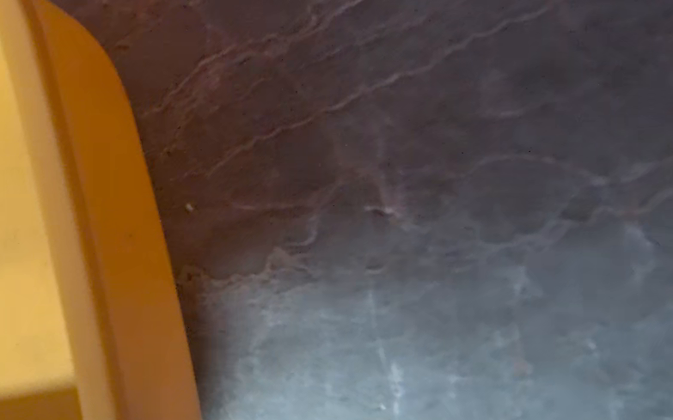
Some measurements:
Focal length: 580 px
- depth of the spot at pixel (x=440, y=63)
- approximately 14.1 centimetres
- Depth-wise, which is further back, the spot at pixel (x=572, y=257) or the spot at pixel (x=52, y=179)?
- the spot at pixel (x=572, y=257)
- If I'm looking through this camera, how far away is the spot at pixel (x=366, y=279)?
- approximately 14.9 centimetres
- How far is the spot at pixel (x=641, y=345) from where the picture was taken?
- approximately 14.8 centimetres
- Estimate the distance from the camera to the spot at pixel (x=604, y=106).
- approximately 14.1 centimetres
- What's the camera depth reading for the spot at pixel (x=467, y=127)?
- approximately 14.3 centimetres
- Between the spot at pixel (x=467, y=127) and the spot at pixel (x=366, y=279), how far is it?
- approximately 3.9 centimetres
